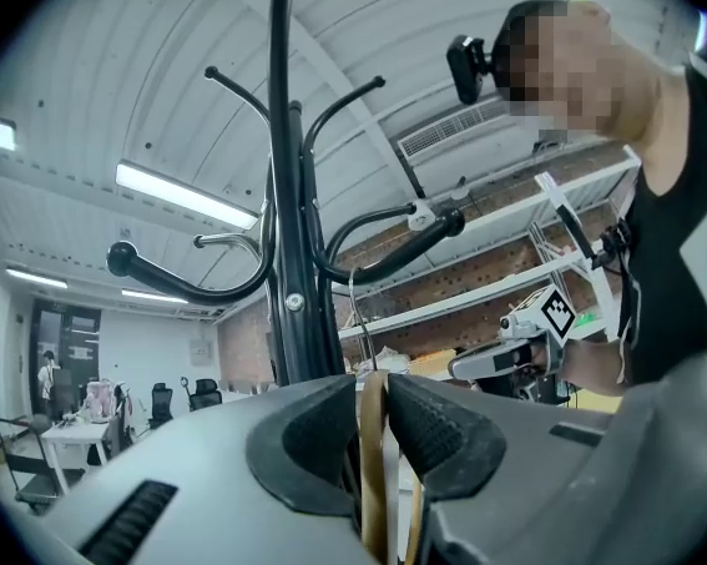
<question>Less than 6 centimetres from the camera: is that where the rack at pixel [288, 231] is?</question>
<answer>No.</answer>
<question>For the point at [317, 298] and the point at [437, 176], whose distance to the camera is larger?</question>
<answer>The point at [437, 176].</answer>
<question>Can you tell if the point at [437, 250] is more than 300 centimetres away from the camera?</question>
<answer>No.</answer>
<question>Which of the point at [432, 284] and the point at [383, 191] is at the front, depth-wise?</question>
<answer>The point at [432, 284].</answer>
